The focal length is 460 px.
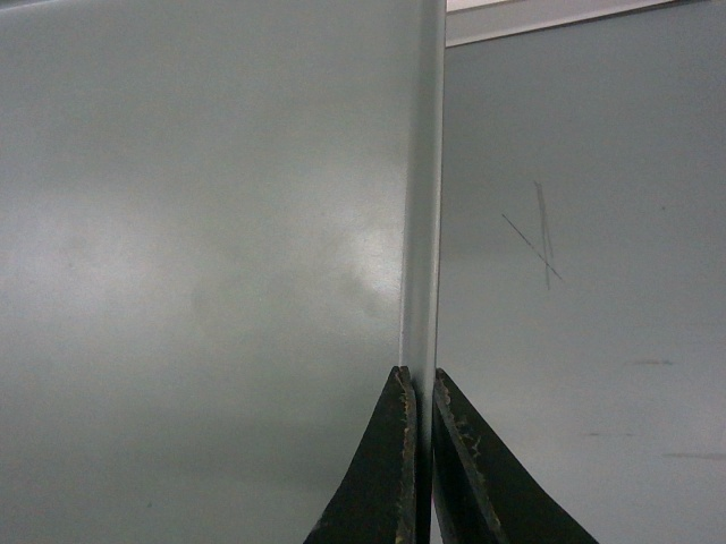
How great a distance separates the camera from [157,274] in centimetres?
12.7

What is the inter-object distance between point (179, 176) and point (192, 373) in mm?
59

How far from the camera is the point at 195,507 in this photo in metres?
0.110

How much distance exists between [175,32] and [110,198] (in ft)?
0.199

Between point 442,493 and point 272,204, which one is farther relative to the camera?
point 272,204

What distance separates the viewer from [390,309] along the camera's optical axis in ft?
0.365

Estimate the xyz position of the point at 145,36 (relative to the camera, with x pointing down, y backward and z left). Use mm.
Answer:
(-83, -153, 76)

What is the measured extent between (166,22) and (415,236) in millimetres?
117

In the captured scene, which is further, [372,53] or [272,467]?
[372,53]

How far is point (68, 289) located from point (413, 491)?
0.390 ft

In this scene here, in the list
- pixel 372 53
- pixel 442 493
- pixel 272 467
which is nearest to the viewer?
pixel 442 493

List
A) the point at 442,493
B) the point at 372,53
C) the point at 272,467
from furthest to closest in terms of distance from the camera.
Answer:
the point at 372,53 > the point at 272,467 > the point at 442,493

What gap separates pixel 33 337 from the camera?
0.132m

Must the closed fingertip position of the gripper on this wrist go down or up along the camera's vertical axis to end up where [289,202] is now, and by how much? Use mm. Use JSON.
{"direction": "up", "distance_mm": 45}

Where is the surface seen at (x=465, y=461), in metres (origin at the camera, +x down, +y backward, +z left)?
(0.028, -0.070, -0.015)

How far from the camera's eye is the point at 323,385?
11.0 centimetres

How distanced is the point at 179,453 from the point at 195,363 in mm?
22

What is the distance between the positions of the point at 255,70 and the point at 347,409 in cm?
10.4

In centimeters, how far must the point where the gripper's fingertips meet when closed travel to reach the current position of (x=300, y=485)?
3.6

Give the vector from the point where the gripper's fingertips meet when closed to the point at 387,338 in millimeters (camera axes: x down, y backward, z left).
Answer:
(-9, -9, 5)

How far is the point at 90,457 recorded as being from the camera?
0.119 m

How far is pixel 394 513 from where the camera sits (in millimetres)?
61

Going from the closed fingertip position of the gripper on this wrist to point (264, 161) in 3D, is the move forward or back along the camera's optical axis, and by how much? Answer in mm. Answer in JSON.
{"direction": "forward", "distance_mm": 28}

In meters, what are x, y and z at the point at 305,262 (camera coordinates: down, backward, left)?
(-0.005, -0.118, 0.017)

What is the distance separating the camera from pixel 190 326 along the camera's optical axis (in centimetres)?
12.1

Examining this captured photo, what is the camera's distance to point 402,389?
88mm
